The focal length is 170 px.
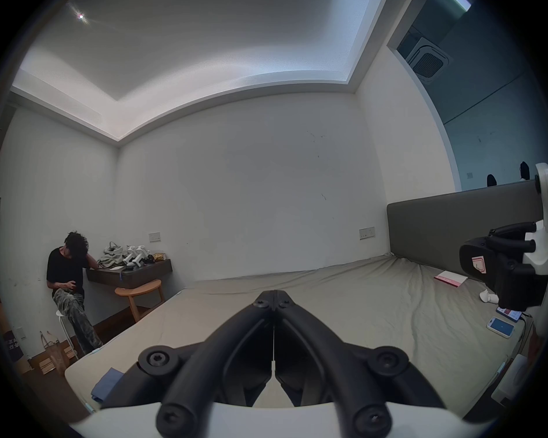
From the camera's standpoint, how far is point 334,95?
1486 mm

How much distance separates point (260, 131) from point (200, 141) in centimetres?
64.6

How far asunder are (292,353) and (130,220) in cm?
233.2

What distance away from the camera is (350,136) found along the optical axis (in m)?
1.469

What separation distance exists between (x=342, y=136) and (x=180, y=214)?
1.847 m

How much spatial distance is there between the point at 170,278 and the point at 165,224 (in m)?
0.598

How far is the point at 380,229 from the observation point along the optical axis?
4.718 feet

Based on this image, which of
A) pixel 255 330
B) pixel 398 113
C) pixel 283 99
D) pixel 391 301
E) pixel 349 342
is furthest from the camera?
pixel 283 99

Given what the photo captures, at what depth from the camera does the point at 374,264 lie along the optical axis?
124.5cm

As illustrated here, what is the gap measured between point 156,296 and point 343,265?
1745mm

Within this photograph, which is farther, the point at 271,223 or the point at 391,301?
the point at 271,223

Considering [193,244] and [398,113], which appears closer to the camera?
[398,113]

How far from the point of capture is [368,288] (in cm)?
86.0

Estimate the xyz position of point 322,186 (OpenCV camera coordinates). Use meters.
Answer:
(0.453, -0.304, 1.472)

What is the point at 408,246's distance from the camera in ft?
3.592

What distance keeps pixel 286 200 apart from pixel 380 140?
45.93 inches

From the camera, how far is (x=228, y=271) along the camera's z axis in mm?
1491

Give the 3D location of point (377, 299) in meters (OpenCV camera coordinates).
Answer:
(0.566, 0.439, 0.718)

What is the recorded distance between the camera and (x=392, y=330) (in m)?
0.445

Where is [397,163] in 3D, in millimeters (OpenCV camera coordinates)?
(1119, -505, 1174)

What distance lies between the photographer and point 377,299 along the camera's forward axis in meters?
0.715

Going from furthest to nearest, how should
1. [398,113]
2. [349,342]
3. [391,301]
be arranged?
[398,113] > [391,301] > [349,342]

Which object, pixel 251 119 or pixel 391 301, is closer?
pixel 391 301
